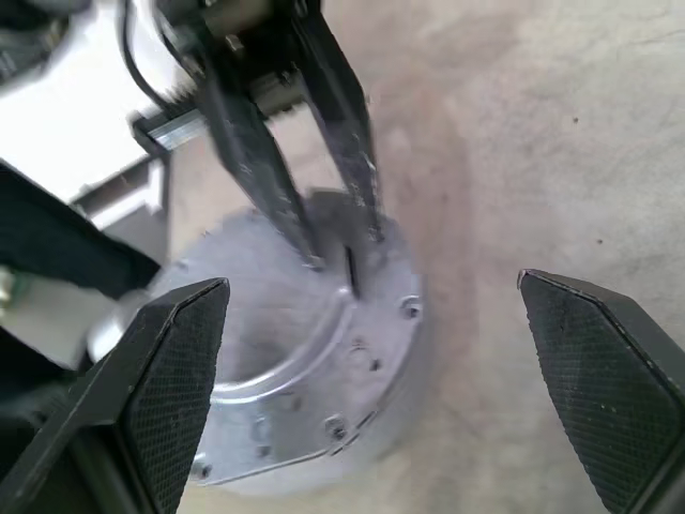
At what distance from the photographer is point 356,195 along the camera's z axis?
129 millimetres

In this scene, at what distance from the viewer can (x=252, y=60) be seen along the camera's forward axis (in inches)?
5.23

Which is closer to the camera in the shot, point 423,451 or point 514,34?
point 423,451

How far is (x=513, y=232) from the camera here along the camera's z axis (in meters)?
0.146

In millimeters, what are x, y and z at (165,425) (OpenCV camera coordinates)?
(-27, 26, 65)

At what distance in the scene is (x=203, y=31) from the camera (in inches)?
4.76

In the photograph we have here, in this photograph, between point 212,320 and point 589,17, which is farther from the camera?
point 589,17

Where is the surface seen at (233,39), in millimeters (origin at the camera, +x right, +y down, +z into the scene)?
(-31, -64, 126)

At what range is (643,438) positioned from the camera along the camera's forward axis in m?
0.062

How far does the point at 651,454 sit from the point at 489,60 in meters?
0.174

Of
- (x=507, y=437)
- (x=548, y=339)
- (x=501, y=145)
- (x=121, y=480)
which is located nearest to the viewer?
(x=121, y=480)

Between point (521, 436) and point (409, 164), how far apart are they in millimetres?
112

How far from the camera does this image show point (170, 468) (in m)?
0.065

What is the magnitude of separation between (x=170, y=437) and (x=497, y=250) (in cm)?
11.8

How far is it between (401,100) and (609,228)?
11.0 centimetres

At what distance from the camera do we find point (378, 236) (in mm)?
124

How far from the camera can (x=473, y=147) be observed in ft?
0.554

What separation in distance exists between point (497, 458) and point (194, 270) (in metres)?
0.109

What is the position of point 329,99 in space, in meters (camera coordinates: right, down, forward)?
(-0.003, -0.049, 0.132)

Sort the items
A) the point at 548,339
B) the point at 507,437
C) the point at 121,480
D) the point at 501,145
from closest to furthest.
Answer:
the point at 121,480
the point at 548,339
the point at 507,437
the point at 501,145

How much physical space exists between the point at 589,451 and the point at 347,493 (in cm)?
8.1

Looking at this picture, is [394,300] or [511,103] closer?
[394,300]

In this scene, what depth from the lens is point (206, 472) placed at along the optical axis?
0.351 ft
